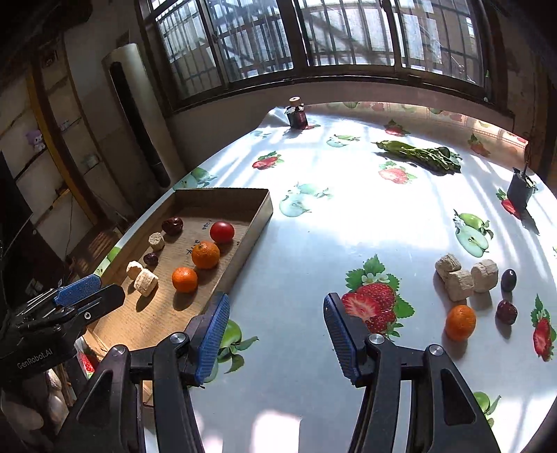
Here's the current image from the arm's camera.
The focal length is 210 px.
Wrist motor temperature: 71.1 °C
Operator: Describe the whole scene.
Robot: A table with a strawberry-patterned covering stands in a room with large windows. A brown open box on the left holds several small items, and more small items lie on the right side of the table. Black gripper fingers reach in from the bottom, and part of a black device shows at the left edge.
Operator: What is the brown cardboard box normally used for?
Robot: It is normally used for holding, storing or carrying things.
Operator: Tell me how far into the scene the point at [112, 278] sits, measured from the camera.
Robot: Approximately 263 millimeters
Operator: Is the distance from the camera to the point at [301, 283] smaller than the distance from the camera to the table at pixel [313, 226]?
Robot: Yes
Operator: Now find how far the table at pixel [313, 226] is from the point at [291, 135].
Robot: Approximately 387 millimeters
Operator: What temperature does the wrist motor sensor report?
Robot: 71.1 °C
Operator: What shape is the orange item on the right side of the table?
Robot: Round, like a ball
